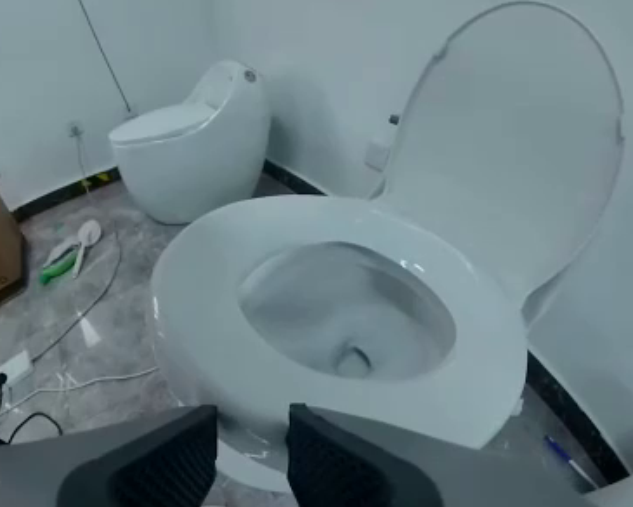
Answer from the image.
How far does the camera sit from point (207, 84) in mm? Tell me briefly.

959 millimetres, roughly.

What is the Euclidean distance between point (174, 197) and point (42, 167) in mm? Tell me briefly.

Best guess: 1003 millimetres.

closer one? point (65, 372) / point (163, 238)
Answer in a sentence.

Point (65, 372) sits closer.

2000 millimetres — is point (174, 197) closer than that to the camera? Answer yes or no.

Yes.

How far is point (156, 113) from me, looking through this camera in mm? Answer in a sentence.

I'd estimate 869 millimetres.

